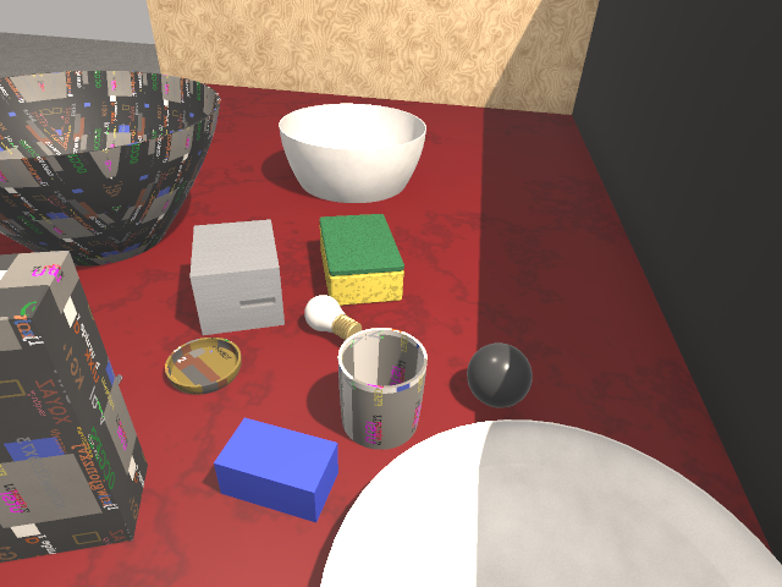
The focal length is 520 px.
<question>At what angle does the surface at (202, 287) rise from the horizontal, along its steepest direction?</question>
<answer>Around 90 deg.</answer>
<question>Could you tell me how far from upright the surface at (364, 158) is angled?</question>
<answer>Around 6 deg.</answer>
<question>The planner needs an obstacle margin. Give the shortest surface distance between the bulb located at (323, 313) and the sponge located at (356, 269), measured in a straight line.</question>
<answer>Around 0.5 inches.</answer>
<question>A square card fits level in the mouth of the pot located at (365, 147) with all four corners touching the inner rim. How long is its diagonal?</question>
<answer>Around 6.8 inches.</answer>
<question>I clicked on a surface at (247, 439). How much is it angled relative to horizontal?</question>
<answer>Around 0 deg.</answer>
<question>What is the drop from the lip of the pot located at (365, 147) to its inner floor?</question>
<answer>Around 2.6 inches.</answer>
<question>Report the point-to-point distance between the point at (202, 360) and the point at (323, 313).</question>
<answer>Around 3.7 inches.</answer>
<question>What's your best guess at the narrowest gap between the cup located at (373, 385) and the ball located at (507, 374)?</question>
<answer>Around 1.4 inches.</answer>
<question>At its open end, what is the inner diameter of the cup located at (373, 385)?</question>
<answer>Around 1.9 inches.</answer>
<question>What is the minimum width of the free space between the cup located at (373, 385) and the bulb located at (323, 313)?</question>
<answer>Around 1.7 inches.</answer>
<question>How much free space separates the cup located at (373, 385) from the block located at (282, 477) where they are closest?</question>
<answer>Around 0.9 inches.</answer>
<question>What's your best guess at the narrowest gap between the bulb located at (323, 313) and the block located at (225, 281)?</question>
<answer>Around 0.7 inches.</answer>
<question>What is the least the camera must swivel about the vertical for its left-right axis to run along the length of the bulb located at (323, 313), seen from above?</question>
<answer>Around 42 deg.</answer>
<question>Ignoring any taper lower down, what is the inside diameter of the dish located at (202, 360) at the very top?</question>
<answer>Around 1.9 inches.</answer>
